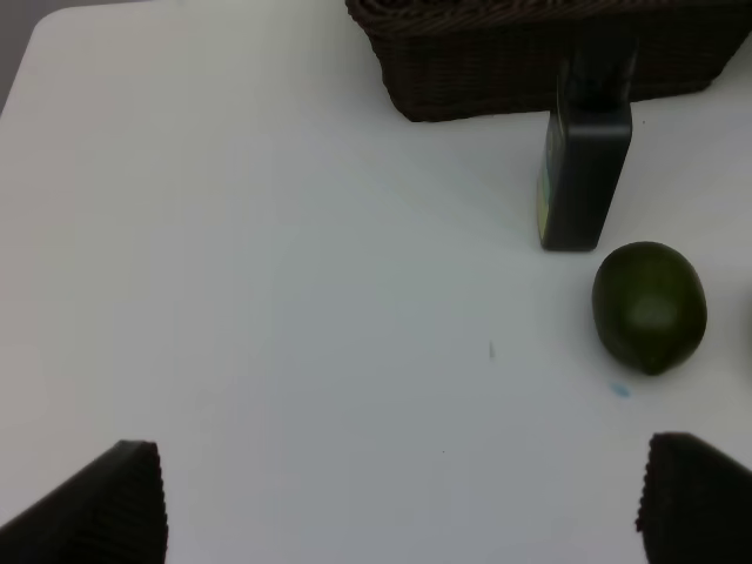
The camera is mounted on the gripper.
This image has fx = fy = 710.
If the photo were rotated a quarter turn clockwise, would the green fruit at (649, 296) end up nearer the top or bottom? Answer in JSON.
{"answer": "bottom"}

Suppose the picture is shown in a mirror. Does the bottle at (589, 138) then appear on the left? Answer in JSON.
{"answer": "yes"}

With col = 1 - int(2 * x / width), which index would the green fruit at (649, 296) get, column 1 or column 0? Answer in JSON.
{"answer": "column 0"}

